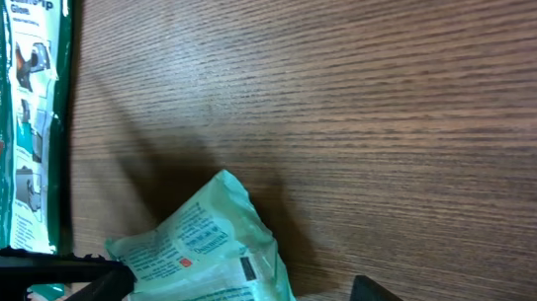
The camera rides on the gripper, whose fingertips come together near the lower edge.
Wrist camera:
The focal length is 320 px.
Is the green packet at <213, 297> leftwards compared to the claw? Yes or no? yes
Looking at the wrist feed, should the fingers be moved up or down to point at the green packet at <213, 297>? down
Say the depth of the green packet at <213, 297>. [centimetres] A rough figure will do. Don't use digits. fifteen centimetres
